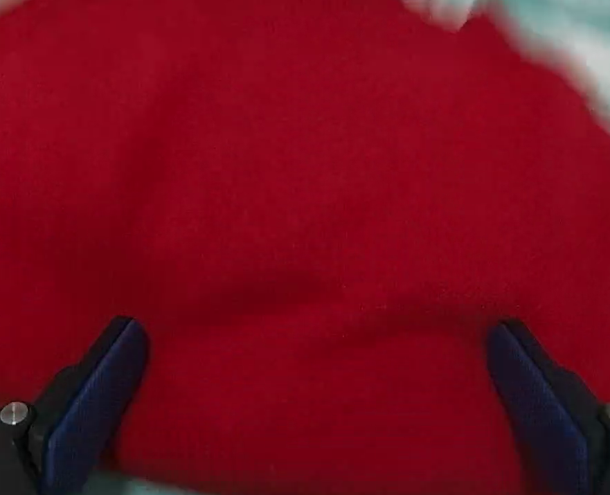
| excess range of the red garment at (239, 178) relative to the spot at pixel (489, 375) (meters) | 0.024 |
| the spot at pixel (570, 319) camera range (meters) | 0.106 |
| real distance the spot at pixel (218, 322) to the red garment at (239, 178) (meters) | 0.043 |
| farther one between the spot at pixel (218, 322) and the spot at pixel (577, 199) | spot at pixel (577, 199) |
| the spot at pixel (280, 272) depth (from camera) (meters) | 0.109 |
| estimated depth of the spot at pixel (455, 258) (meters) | 0.113 |
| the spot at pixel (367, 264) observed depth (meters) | 0.111 |
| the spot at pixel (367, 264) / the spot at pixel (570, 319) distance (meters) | 0.063 |
